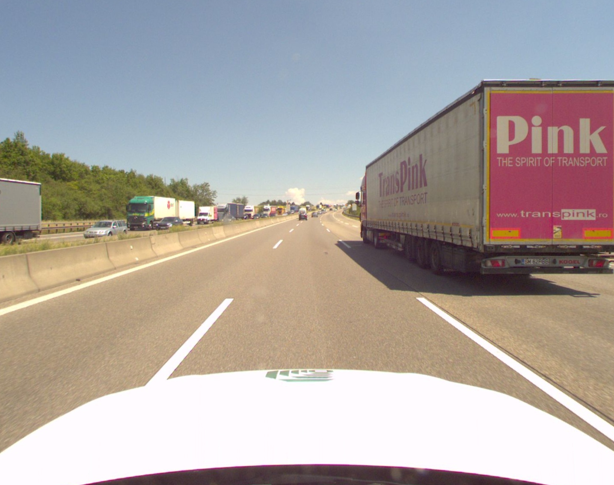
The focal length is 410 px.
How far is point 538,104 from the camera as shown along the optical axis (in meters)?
6.85

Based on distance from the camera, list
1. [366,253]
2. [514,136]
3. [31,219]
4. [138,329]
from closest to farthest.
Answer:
1. [138,329]
2. [514,136]
3. [366,253]
4. [31,219]

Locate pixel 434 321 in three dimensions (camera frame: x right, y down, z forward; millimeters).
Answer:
(1815, 1101, 6110)

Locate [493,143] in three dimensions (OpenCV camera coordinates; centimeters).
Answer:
(330, -174, 735)

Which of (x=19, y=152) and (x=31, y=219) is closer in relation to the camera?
(x=31, y=219)

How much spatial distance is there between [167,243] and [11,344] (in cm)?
1238

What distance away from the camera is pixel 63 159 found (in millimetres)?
71171

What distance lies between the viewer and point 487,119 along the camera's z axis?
7516mm

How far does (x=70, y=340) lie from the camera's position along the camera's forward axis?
5.20 meters

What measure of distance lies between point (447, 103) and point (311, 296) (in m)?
5.31

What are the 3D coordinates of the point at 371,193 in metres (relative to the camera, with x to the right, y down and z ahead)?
(3.06, -2.32, 19.84)

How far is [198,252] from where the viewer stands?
57.2 ft

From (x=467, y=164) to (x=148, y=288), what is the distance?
7.11m

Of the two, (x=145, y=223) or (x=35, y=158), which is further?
(x=35, y=158)

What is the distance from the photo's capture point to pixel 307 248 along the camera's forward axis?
63.2 ft

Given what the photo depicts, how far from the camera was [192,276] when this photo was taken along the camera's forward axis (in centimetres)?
1068

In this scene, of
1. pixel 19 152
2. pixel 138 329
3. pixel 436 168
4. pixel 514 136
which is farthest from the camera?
pixel 19 152

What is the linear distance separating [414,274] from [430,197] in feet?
6.70

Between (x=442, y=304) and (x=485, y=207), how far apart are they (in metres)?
2.00

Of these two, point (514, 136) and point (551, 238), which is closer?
point (551, 238)

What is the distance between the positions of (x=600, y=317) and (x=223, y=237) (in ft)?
77.8

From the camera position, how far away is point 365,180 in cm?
2170

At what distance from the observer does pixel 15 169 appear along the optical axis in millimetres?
59971
